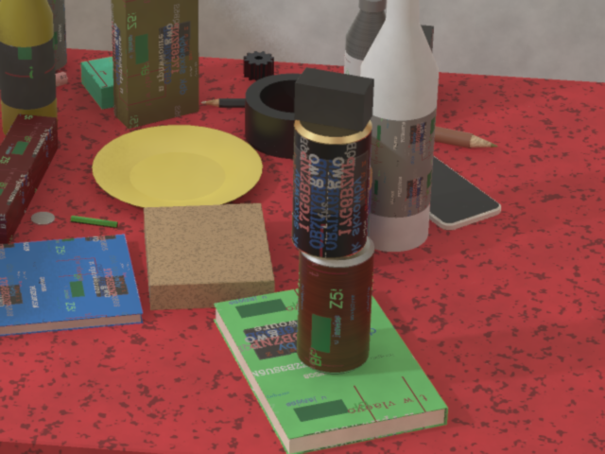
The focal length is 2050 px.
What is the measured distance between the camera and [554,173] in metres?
2.195

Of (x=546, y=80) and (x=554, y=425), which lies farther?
(x=546, y=80)

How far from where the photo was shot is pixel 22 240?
2055mm

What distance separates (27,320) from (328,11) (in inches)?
34.64

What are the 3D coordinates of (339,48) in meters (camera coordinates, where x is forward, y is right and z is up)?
(2.688, 0.049, 0.234)

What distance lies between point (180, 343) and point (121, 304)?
75 millimetres

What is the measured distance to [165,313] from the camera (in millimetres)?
1952

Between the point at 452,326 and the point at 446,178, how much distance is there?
264 millimetres

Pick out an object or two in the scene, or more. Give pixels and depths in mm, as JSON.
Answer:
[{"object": "book", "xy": [320, 397], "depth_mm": 1812}]

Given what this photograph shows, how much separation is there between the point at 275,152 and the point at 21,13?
308 millimetres

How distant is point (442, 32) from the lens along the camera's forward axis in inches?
104.80

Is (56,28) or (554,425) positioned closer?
(554,425)

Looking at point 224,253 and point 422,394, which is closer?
point 422,394

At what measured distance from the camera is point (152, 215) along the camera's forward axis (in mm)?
2047

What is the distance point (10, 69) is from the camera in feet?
7.159

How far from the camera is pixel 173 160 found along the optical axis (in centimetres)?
219.1

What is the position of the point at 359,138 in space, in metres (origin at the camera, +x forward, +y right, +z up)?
(1.719, 0.048, 0.074)

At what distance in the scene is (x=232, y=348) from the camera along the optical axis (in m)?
1.901
